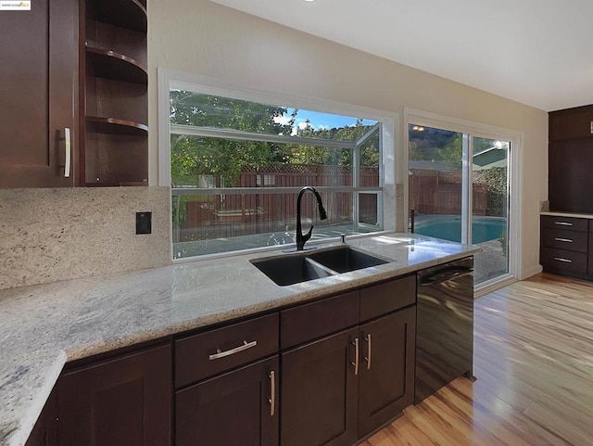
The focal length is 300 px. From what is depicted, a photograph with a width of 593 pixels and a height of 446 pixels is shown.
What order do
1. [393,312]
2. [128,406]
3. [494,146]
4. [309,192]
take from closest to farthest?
[128,406], [393,312], [309,192], [494,146]

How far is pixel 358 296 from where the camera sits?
57.8 inches

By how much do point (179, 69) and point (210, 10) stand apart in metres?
0.43

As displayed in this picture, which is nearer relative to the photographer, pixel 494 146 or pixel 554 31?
pixel 554 31

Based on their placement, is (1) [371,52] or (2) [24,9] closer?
(2) [24,9]

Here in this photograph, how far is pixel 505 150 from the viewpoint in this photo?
13.5 ft

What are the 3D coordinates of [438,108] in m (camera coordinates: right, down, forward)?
(1.46, -1.17, 3.05)

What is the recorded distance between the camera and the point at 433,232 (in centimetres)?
337

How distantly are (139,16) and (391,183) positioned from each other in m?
2.21

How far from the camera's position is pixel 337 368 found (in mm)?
1422

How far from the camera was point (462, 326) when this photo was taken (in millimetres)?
2025

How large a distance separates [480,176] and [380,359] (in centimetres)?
319

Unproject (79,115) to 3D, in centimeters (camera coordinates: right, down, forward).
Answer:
(-80, -39, 109)

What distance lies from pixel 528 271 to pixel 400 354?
4006 millimetres

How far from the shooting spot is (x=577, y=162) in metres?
4.44

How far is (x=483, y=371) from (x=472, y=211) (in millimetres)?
2003

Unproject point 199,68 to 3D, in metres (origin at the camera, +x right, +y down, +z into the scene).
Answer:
(-0.58, -0.92, 1.78)

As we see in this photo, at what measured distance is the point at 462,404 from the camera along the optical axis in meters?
1.90

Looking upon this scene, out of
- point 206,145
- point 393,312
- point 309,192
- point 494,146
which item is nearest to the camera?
point 393,312

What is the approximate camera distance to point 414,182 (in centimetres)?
305

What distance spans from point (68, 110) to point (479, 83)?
3759 millimetres

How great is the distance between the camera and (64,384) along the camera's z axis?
33.0 inches

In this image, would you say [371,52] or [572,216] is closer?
[371,52]
